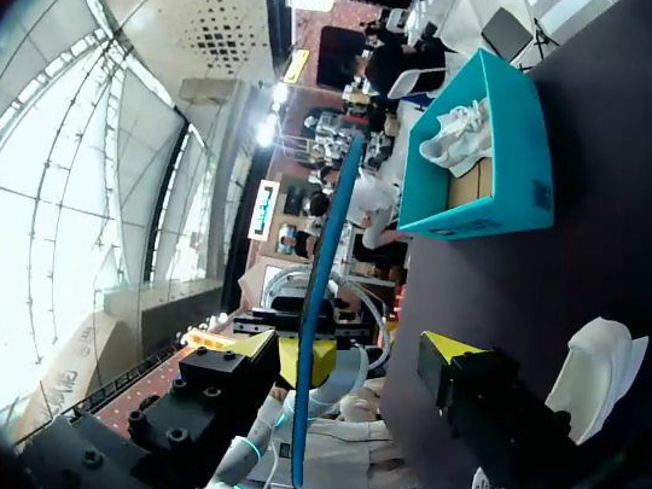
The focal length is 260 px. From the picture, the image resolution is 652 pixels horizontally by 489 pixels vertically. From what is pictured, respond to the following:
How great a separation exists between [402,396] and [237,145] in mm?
6333

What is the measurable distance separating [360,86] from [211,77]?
3643 millimetres

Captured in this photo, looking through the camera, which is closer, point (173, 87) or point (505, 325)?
point (505, 325)

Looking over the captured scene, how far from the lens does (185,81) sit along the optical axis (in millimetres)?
4481

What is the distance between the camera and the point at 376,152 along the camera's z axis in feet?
14.352

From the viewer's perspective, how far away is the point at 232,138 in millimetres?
5560

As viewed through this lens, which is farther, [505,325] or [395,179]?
[395,179]

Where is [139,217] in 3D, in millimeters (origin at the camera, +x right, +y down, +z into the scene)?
(-4021, -544, 4357)

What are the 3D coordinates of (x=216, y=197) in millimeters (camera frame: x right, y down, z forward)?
(-2882, -1213, 6168)

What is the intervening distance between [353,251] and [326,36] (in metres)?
5.230

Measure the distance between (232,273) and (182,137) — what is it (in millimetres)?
3969

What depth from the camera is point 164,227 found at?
5094 mm

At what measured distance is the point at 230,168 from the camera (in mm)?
5932

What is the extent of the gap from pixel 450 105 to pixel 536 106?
212 mm

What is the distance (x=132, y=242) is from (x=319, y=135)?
4487 mm

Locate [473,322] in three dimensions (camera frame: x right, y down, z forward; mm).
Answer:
(296, 162, 435)

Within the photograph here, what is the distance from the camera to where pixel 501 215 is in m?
0.303

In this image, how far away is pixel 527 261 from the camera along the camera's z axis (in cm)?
32.1

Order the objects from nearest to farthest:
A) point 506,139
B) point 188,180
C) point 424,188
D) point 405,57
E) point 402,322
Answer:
point 506,139 < point 424,188 < point 402,322 < point 405,57 < point 188,180

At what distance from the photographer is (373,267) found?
114.19 inches

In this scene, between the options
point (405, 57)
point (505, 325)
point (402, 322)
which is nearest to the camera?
point (505, 325)

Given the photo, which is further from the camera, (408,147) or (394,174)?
(394,174)

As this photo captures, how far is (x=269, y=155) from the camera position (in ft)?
21.746
